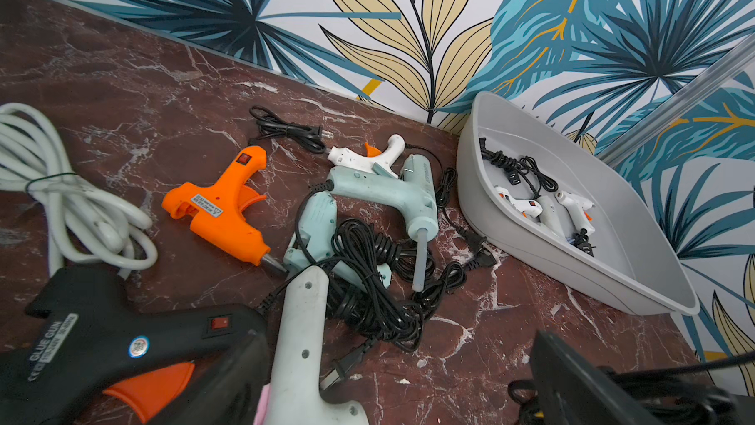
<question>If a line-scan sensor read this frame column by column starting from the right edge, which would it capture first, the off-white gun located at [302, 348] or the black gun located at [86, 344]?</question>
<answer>the off-white gun</answer>
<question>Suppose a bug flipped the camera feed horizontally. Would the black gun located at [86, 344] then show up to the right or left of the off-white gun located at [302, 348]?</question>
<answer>right</answer>
